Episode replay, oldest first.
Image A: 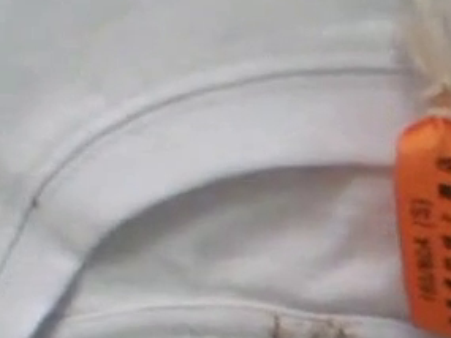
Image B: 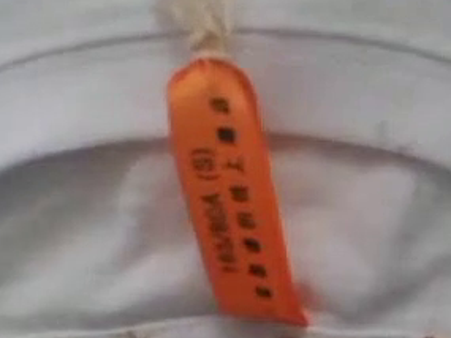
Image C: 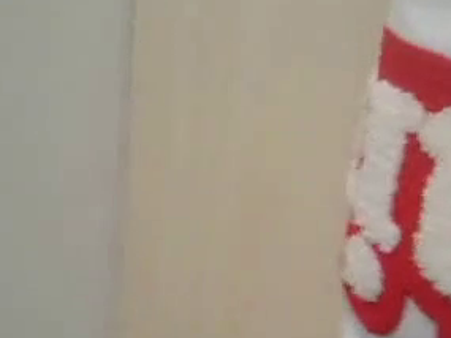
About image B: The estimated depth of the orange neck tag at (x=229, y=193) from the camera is 119 mm.
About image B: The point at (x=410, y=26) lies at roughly 128 mm from the camera.
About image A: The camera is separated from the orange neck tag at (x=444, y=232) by 128 mm.
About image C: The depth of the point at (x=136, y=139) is 452 mm.
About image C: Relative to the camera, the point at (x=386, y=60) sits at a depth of 261 mm.
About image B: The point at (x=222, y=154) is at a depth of 117 mm.
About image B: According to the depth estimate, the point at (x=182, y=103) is 116 mm from the camera.
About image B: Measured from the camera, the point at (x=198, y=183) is 119 mm away.
